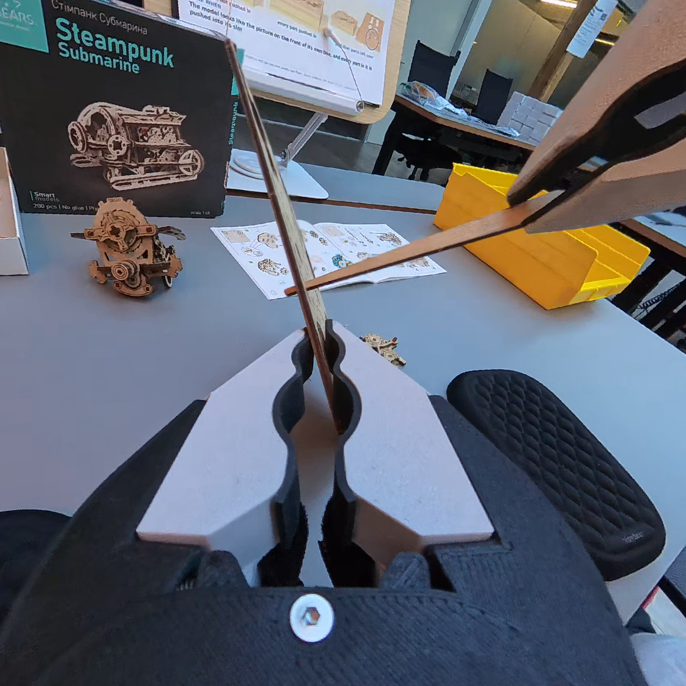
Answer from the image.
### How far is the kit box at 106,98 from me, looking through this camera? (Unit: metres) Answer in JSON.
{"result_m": 0.319}

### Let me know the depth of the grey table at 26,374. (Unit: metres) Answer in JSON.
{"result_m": 0.220}

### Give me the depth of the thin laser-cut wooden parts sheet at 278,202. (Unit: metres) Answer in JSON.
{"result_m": 0.143}

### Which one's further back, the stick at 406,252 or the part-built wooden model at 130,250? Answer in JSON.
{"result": "part-built wooden model"}

